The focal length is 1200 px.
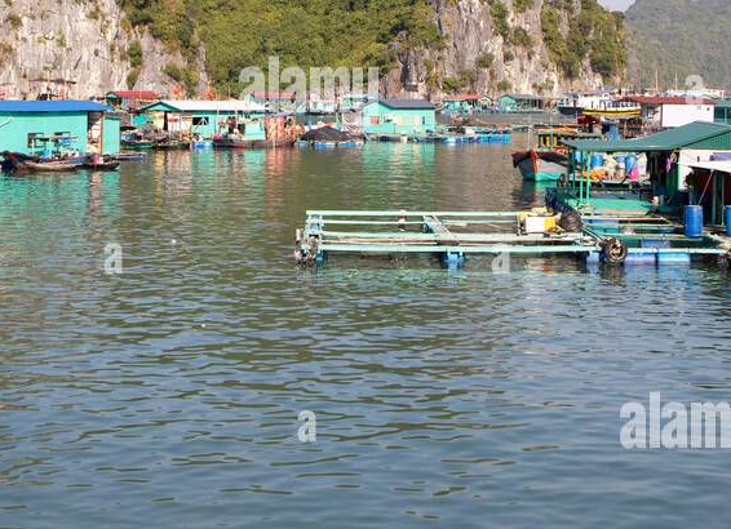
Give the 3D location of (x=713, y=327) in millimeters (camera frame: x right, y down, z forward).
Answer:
(9765, 1716, 34563)

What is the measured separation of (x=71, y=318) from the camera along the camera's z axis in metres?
34.8

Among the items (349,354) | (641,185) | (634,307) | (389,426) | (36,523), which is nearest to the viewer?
(36,523)

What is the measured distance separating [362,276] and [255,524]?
24563mm

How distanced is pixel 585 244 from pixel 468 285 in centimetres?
686

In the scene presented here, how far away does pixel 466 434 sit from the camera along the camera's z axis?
23.9 meters

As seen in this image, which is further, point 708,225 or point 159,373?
point 708,225

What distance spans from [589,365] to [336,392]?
22.2 ft

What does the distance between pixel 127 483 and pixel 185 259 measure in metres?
26.3

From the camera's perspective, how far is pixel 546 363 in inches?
1183

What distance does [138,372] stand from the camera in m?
28.5

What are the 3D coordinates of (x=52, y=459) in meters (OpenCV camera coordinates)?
(-5.68, 3.53, 21.92)

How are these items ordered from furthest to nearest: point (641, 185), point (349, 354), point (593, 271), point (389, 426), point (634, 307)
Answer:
point (641, 185) > point (593, 271) > point (634, 307) > point (349, 354) > point (389, 426)

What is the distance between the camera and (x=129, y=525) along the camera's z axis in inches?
738

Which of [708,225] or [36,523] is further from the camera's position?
[708,225]

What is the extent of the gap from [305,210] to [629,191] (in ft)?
57.0

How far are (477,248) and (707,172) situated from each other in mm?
12917

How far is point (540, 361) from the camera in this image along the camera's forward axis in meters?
30.2

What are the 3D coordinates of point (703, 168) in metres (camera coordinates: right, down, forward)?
(14.47, -4.17, 52.08)

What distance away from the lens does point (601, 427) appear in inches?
964

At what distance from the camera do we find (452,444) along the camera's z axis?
76.2ft

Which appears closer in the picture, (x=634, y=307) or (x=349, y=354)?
(x=349, y=354)

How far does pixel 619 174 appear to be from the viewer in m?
70.3
